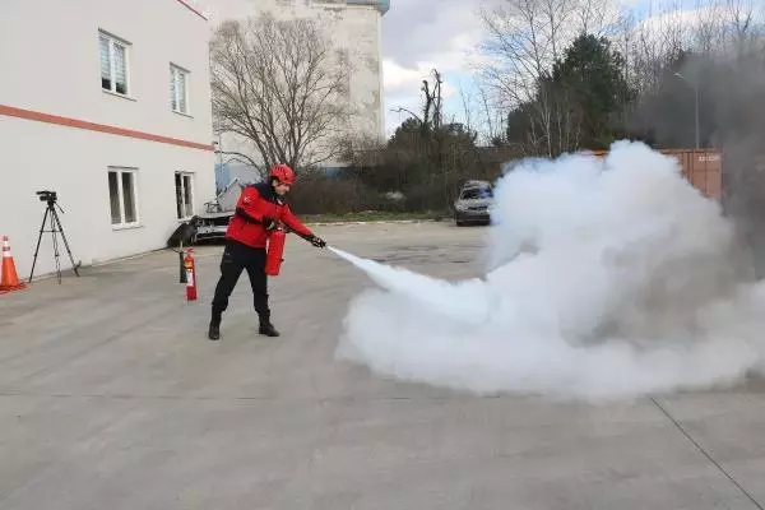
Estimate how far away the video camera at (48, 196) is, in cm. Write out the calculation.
Opposite edges: (35, 194), (56, 194)
True size ≈ 36.2 cm
Apparent size = 56 − 35 = 21 px
Focal length ≈ 690 px
Distance from the camera = focal length × true size ÷ apparent size = 690 × 36.2 ÷ 21 = 1189.4 cm
